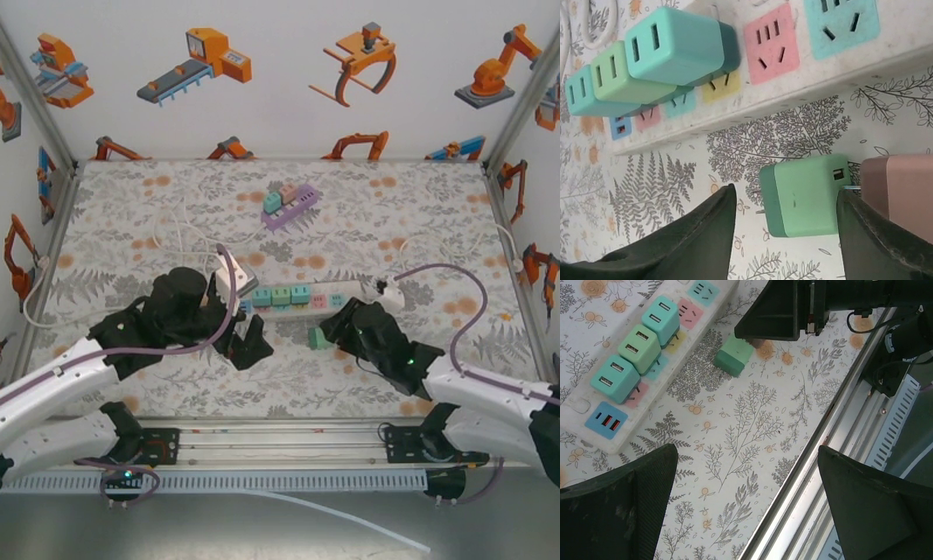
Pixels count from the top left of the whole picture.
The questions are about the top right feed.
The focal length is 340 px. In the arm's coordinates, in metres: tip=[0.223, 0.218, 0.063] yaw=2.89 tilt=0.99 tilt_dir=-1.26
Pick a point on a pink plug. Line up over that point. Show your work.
Pink plug: pixel (928, 199)
Going straight down, the gripper lands at: (820, 188)
Gap right in the picture: about 0.052 m
Gap up in the picture: about 0.001 m
Picture right, in the arm's axes = (cos(yaw), sin(yaw)) = (cos(2.89), sin(2.89)) = (-0.969, 0.249)
Picture up, in the arm's axes = (-sin(yaw), cos(yaw)) = (-0.249, -0.969)
Move = gap right * picture right + gap up * picture up = 0.052 * (-0.969, 0.249) + 0.001 * (-0.249, -0.969) = (-0.051, 0.012) m
Target = tip + move = (0.223, 0.218) + (-0.051, 0.012) = (0.172, 0.230) m
Length of the move = sqrt((-0.051)^2 + 0.012^2) = 0.052 m
Lined up before moving (within 0.02 m)? 0.052 >= 0.02, so no
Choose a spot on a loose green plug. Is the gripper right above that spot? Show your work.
Loose green plug: pixel (802, 199)
Going straight down, the gripper lands at: (820, 188)
Gap right in the picture: about -0.011 m
Gap up in the picture: about -0.007 m
Picture right, in the arm's axes = (cos(yaw), sin(yaw)) = (cos(2.89), sin(2.89)) = (-0.969, 0.249)
Picture up, in the arm's axes = (-sin(yaw), cos(yaw)) = (-0.249, -0.969)
Move = gap right * picture right + gap up * picture up = -0.011 * (-0.969, 0.249) + (-0.007) * (-0.249, -0.969) = (0.012, 0.004) m
Target = tip + move = (0.223, 0.218) + (0.012, 0.004) = (0.235, 0.222) m
Length of the move = sqrt(0.012^2 + 0.004^2) = 0.013 m
Lined up (within 0.02 m)? 0.013 < 0.02, so yes
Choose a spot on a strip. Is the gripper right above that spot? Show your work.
Strip: pixel (905, 36)
Going straight down, the gripper lands at: (820, 188)
Gap right in the picture: about 0.043 m
Gap up in the picture: about 0.066 m
Picture right, in the arm's axes = (cos(yaw), sin(yaw)) = (cos(2.89), sin(2.89)) = (-0.969, 0.249)
Picture up, in the arm's axes = (-sin(yaw), cos(yaw)) = (-0.249, -0.969)
Move = gap right * picture right + gap up * picture up = 0.043 * (-0.969, 0.249) + 0.066 * (-0.249, -0.969) = (-0.058, -0.053) m
Target = tip + move = (0.223, 0.218) + (-0.058, -0.053) = (0.165, 0.165) m
Length of the move = sqrt((-0.058)^2 + (-0.053)^2) = 0.079 m
Lined up (within 0.02 m)? 0.079 >= 0.02, so no
